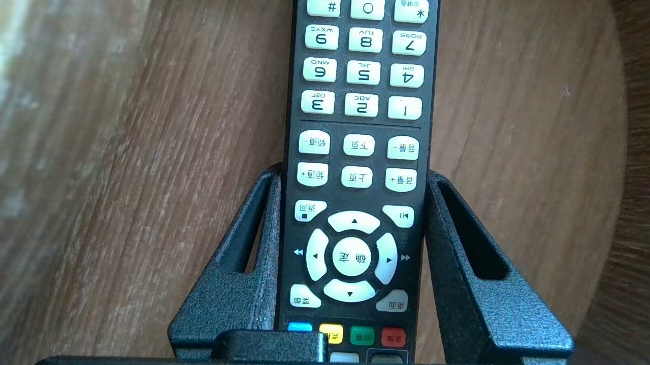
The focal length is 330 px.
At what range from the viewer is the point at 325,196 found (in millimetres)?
94

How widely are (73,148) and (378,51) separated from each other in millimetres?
118

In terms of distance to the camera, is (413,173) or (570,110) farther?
(570,110)

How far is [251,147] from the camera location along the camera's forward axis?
0.133 meters

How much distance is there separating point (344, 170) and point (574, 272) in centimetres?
12.5

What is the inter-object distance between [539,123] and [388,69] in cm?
8.9

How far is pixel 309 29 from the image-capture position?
0.095 meters

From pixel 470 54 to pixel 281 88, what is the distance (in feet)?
0.264

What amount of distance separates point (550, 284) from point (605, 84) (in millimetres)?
92

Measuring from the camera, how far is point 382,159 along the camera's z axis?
3.70 inches

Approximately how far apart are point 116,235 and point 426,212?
0.117 meters

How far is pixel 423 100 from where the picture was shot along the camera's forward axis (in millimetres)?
94

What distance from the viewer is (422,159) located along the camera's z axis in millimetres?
94

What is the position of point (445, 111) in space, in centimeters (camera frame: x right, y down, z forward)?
(5.0, -3.1, 13.6)

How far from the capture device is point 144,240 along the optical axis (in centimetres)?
13.0

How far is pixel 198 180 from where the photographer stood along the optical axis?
5.17 inches

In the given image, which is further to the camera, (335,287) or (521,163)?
(521,163)

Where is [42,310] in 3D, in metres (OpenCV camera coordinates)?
(-0.109, 0.049, 0.126)

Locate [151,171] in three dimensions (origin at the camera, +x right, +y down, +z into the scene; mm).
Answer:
(-68, -5, 129)

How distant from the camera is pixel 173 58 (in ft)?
0.423

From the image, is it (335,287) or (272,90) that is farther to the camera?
(272,90)
